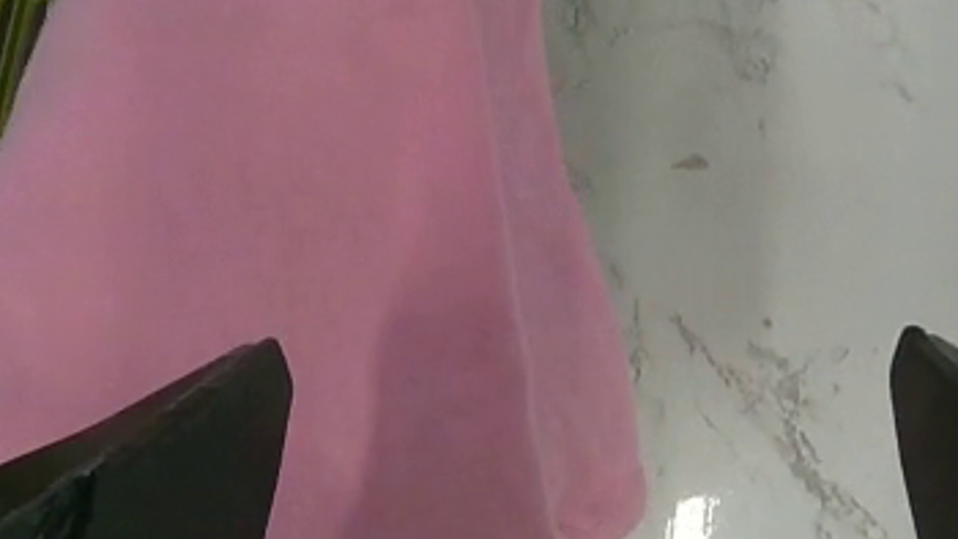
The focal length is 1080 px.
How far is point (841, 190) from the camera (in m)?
0.364
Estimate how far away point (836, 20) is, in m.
0.373
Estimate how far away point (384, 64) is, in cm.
19.1
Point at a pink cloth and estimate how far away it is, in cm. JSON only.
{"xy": [283, 129], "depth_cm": 18.9}
